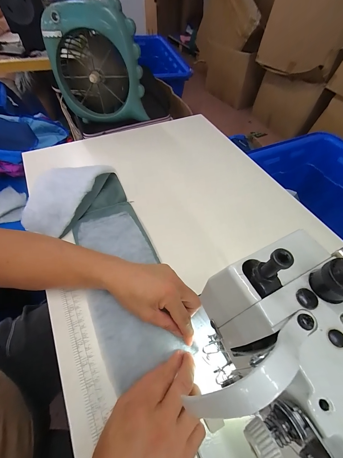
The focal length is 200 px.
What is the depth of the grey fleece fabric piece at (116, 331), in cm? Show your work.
Edge pixels: (51, 169), (157, 365)
True size ~ 37.6 cm
Size in pixels = sqrt((157 - 51)**2 + (365 - 169)**2) = 223 px
Distance = focal length * true size / size in pixels = 200 * 37.6 / 223 = 33.7 cm
